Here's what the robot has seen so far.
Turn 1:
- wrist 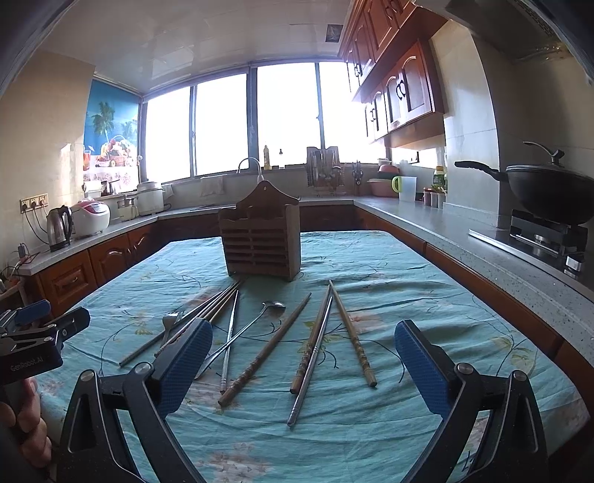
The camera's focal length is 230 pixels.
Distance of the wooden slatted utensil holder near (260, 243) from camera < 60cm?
Yes.
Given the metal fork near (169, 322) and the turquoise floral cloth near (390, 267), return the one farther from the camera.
The turquoise floral cloth.
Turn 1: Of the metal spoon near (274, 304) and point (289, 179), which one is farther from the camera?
Point (289, 179).
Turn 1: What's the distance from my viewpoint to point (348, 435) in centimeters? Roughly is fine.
13cm.
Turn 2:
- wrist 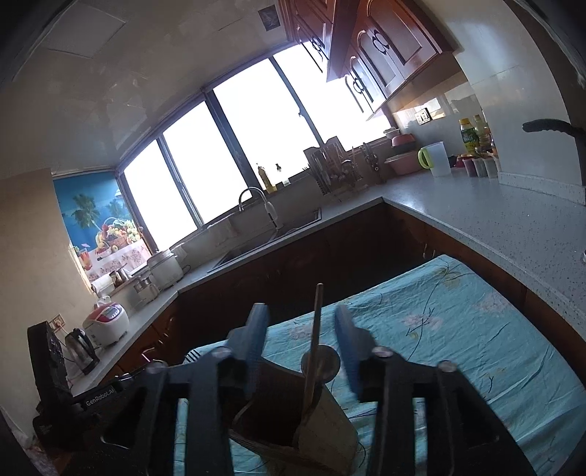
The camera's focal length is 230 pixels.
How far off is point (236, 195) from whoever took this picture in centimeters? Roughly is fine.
187cm.
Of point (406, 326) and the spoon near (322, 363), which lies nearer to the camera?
The spoon near (322, 363).
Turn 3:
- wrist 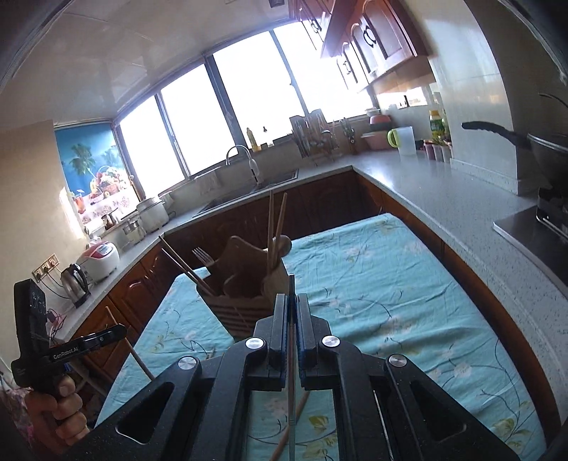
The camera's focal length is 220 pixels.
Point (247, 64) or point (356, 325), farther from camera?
Point (247, 64).
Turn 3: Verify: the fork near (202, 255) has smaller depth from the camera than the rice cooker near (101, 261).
Yes.
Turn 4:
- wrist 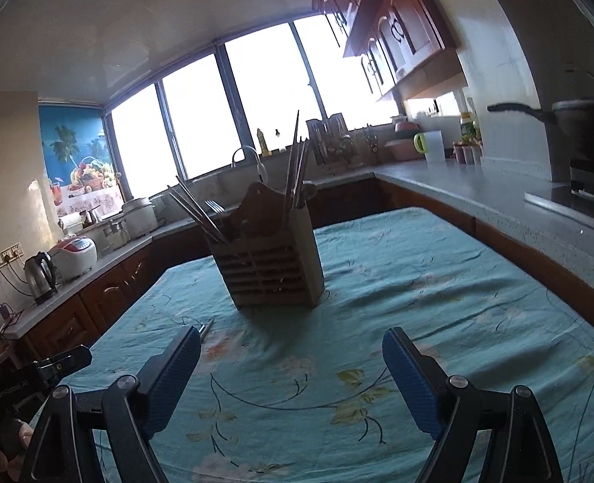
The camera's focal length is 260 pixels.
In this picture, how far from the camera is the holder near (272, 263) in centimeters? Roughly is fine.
35cm.
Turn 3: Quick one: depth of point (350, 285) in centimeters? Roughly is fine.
41cm.
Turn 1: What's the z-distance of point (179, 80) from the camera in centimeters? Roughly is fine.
166cm.
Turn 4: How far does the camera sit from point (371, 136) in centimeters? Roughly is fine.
158cm.
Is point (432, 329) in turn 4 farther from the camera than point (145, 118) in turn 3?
No.
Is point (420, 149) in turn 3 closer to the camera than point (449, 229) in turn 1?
No.
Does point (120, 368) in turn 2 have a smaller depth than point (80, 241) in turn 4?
Yes.
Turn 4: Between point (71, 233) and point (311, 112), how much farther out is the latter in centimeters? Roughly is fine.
61cm.
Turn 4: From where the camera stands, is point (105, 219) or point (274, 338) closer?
Point (274, 338).
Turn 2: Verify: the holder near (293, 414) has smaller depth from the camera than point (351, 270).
Yes.
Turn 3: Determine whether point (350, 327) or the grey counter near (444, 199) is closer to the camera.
Point (350, 327).
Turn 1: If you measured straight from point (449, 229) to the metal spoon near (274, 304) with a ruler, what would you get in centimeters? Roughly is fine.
49cm.
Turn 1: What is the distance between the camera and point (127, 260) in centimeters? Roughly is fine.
110cm.
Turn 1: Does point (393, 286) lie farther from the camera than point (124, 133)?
No.
